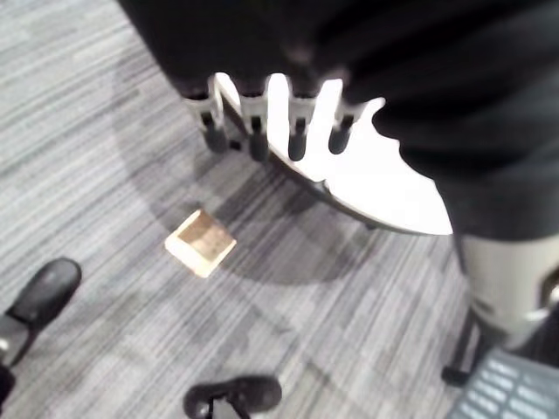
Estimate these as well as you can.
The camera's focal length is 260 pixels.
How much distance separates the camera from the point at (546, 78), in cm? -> about 6.4 centimeters
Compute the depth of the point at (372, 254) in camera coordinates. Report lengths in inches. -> about 30.7 inches
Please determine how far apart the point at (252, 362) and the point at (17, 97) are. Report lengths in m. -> about 0.749 meters
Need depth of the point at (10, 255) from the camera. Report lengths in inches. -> about 19.3 inches
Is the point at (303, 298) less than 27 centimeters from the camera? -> nope
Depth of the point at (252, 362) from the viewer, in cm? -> about 59.4 centimeters
